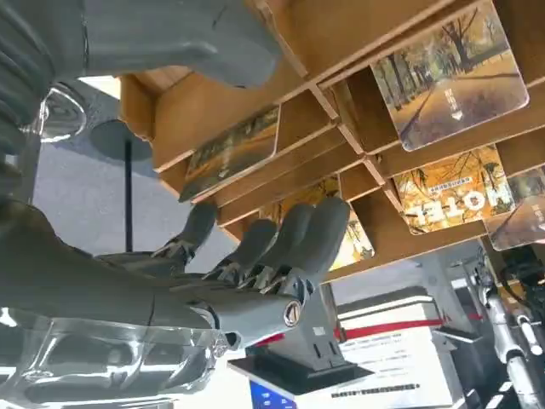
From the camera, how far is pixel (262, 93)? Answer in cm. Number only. 17.4
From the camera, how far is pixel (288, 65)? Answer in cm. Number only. 16.8
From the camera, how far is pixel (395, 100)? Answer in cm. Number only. 17.7
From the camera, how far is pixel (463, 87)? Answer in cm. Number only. 16.3
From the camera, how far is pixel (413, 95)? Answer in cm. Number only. 17.3
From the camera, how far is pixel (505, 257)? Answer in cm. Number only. 185.6
